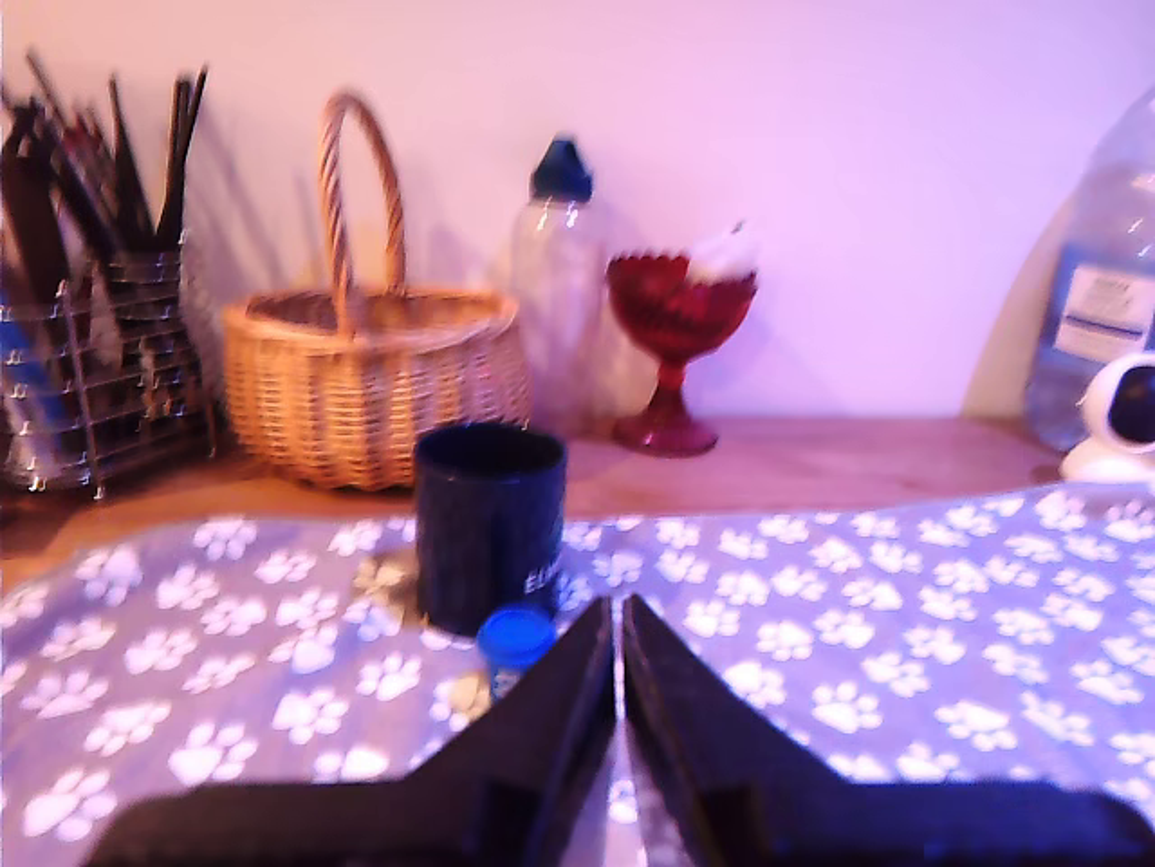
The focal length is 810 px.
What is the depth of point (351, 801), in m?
0.06
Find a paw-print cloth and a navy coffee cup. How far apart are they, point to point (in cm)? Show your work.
Paw-print cloth: at (964, 640), depth ≈ 45.6 cm
Navy coffee cup: at (508, 546), depth ≈ 41.2 cm
Gap across the image ≈ 25.7 cm
Depth gap = 45.6 − 41.2 = 4.4 cm
Straight-line distance = √(gap across the image² + depth gap²) = √(25.7² + 4.4²) = 26.1 cm
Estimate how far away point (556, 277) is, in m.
0.67
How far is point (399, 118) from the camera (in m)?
0.64
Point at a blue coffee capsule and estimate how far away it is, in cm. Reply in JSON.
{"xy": [518, 633], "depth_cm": 37.4}
